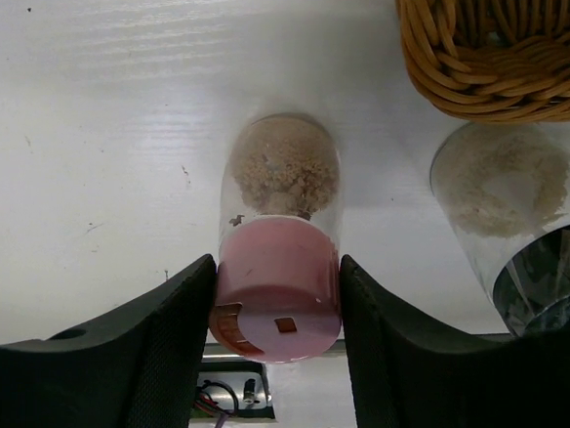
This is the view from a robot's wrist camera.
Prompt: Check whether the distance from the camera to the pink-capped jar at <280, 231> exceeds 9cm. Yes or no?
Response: Yes.

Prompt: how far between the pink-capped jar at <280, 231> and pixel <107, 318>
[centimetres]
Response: 6.1cm.

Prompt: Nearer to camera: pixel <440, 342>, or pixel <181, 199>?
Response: Pixel <440, 342>.

